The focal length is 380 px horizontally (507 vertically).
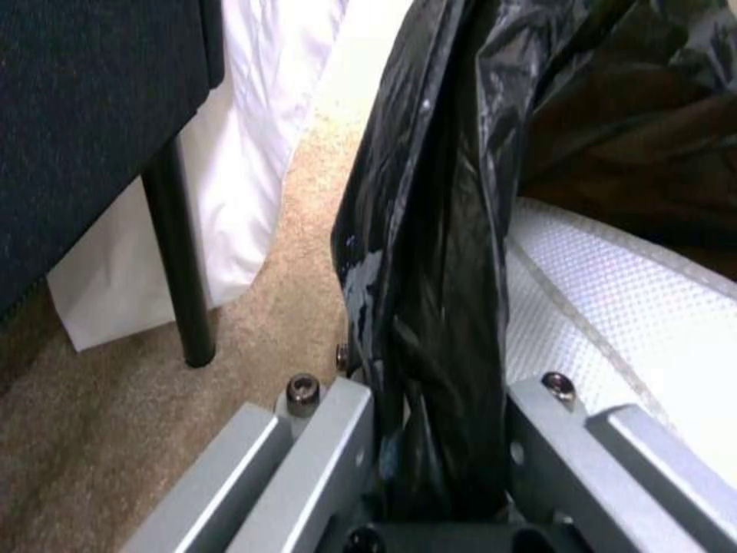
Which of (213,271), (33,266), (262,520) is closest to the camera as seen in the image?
(262,520)

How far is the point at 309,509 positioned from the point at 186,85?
172 millimetres

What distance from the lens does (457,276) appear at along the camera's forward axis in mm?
81

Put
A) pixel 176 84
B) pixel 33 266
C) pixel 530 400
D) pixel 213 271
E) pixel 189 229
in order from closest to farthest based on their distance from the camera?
pixel 530 400, pixel 33 266, pixel 176 84, pixel 189 229, pixel 213 271

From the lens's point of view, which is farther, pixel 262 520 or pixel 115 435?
pixel 115 435

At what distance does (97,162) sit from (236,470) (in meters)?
0.120

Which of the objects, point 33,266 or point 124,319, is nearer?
point 33,266

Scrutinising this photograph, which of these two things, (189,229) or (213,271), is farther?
(213,271)

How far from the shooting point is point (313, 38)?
6.58 inches

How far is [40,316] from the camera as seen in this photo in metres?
0.322

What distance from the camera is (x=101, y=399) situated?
0.980 feet

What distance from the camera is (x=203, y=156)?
9.69 inches

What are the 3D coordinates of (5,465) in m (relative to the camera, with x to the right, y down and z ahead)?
(-0.258, 0.100, 0.264)

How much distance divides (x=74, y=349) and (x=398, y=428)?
0.338 metres

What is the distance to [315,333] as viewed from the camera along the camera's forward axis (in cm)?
36.5

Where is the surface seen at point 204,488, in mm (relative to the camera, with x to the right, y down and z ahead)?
(-29, 28, 66)

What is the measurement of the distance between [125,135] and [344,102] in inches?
17.73

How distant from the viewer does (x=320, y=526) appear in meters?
0.068

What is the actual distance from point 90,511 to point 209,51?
0.248 m

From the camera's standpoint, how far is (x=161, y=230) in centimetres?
24.3

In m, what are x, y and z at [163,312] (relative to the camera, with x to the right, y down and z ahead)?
(-0.178, 0.022, 0.322)

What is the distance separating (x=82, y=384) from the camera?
0.990 feet

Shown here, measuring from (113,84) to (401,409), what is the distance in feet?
0.448
